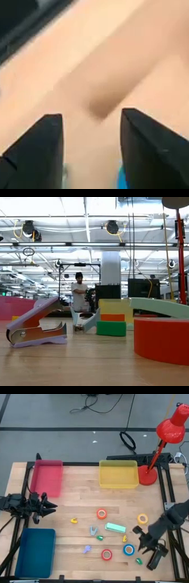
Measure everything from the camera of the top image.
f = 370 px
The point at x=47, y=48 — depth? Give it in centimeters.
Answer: Around 29.9 centimeters.
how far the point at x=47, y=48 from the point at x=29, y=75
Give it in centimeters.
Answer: approx 2.8 centimeters
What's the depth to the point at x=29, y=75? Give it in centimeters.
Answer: Maybe 29.0 centimeters.
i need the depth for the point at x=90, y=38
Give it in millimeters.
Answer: The depth is 299 millimeters.
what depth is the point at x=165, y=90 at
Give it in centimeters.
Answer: 27.6 centimeters or so.
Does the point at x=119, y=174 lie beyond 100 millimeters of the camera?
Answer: Yes.
